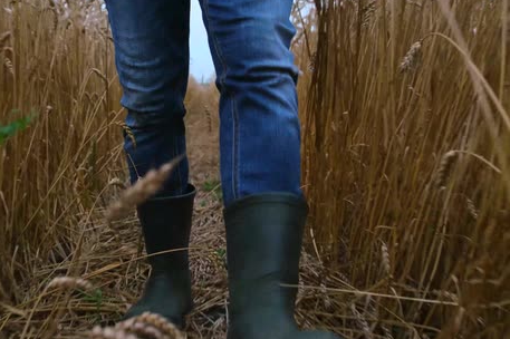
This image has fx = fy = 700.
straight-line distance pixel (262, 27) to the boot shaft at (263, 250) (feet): 1.4
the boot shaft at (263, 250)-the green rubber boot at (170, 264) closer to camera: boot shaft
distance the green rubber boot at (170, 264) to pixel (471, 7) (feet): 3.0
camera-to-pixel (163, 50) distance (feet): 5.3
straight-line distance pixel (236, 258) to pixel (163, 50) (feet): 1.8
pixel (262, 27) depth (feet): 4.3
